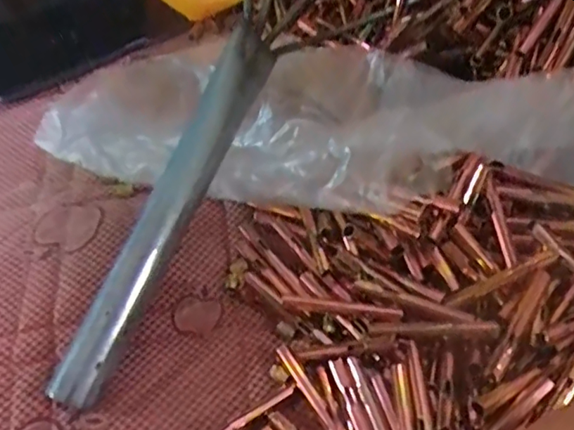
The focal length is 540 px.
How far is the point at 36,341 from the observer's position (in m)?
0.270

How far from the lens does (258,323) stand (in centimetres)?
28.1

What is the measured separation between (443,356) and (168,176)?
16.2 centimetres

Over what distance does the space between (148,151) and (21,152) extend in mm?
85

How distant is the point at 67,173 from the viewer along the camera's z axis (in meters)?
0.338

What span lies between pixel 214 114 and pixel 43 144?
112mm

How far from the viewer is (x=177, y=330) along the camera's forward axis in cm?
28.1

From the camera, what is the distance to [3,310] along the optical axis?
281mm

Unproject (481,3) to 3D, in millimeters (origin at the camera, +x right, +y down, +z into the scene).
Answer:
(118, -128, 327)

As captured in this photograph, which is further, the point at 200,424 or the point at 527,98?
the point at 527,98

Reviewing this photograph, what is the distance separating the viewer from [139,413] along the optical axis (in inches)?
9.74

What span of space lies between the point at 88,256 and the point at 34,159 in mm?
91

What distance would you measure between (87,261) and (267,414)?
129 millimetres

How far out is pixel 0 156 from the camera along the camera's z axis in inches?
13.30

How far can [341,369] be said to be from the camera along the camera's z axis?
25.1 centimetres

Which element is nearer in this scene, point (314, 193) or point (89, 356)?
point (89, 356)

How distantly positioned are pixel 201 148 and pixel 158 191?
0.031 m

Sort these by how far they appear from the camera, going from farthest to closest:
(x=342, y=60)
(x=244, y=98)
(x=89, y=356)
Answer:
(x=342, y=60) > (x=244, y=98) > (x=89, y=356)

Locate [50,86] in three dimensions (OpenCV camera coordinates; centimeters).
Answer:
(-16.3, -8.9, 37.7)

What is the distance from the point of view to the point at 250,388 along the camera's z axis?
0.259 m

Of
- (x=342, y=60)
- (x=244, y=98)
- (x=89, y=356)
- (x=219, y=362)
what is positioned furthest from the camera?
(x=342, y=60)

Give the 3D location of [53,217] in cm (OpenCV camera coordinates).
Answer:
(-13.7, 0.1, 31.9)
